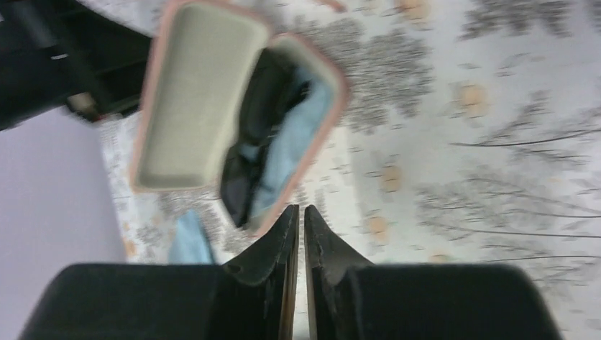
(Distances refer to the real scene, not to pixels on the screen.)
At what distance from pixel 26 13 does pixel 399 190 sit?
24.4 cm

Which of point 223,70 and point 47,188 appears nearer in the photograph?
point 223,70

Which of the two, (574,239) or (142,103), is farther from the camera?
(142,103)

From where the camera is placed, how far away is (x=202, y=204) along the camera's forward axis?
344mm

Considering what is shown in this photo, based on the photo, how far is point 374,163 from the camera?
7.71 inches

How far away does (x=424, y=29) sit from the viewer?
0.162 meters

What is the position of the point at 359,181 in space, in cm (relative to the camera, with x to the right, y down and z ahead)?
(3.9, 0.8, 20.5)

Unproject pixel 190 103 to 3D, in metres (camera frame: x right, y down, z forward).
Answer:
(-0.081, -0.049, 0.229)

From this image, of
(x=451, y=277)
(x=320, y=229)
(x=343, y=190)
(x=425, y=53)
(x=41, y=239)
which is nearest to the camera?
(x=451, y=277)

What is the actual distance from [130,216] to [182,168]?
0.300 m

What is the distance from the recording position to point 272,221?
0.271m

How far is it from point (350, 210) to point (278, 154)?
75 mm

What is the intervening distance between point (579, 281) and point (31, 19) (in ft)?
1.050

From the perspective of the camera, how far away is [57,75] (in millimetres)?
189

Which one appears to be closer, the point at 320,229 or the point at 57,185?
the point at 320,229

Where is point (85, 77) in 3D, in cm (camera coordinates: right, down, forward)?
(-13.5, -5.8, 19.5)

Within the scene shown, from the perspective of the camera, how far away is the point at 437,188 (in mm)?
173

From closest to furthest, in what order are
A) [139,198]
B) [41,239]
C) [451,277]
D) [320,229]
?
[451,277]
[320,229]
[139,198]
[41,239]

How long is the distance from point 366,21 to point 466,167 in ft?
0.330

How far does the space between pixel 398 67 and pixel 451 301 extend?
6.52 inches

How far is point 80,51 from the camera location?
0.635 feet

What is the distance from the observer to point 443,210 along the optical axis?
0.565ft

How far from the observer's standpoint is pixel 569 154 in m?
0.133
